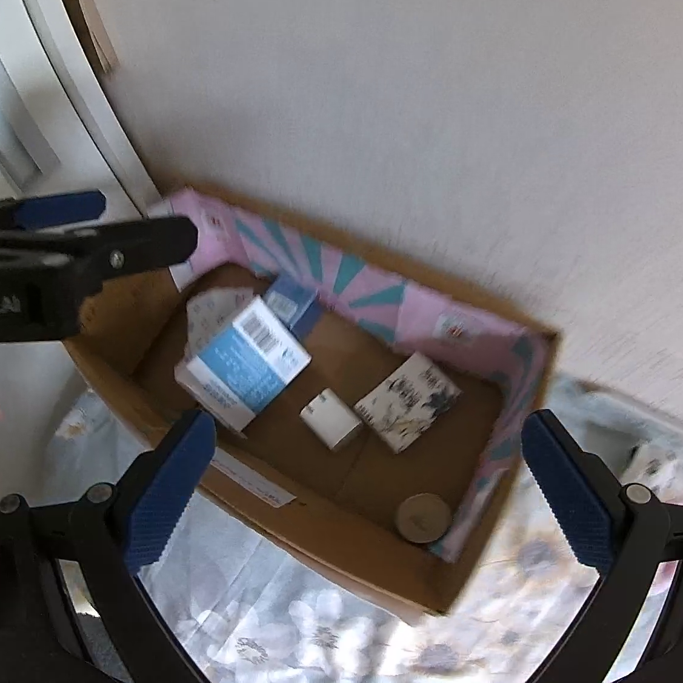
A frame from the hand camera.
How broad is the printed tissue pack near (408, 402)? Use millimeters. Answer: 66 mm
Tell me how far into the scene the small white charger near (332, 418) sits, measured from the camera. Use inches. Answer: 10.1 in
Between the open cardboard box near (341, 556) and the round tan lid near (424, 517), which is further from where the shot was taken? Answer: The round tan lid
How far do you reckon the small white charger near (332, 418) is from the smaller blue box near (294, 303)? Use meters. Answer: 0.099 m
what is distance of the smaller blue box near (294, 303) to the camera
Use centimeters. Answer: 30.0 cm
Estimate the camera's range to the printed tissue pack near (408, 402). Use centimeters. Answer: 25.9 cm
